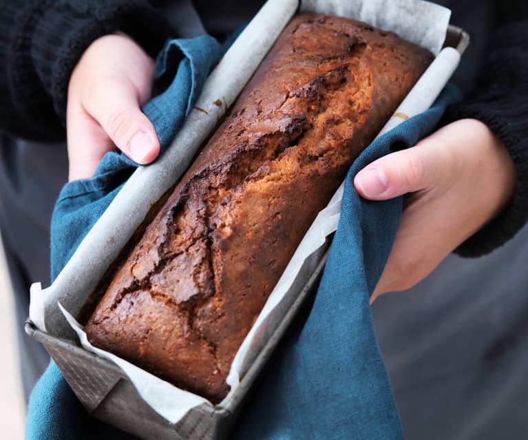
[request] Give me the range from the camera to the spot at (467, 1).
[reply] approximately 56.8 centimeters
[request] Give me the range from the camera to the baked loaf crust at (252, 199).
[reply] approximately 42.4 centimeters
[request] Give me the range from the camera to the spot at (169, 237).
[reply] approximately 41.9 centimeters
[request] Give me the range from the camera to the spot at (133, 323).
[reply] approximately 40.4 centimeters
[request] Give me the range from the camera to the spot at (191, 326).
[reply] approximately 40.1 centimeters
